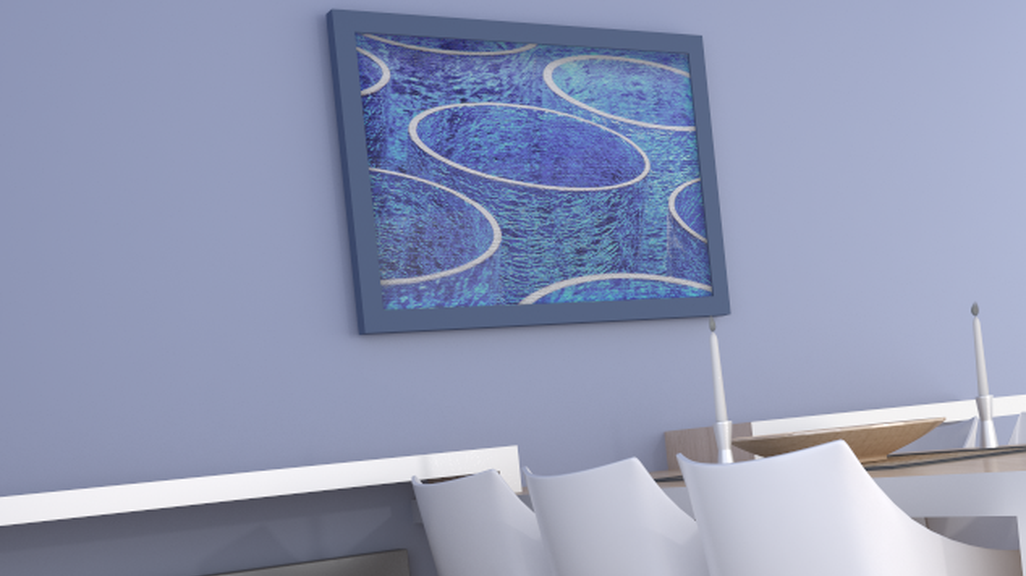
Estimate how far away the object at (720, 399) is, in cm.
298.6
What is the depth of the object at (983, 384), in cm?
337.8
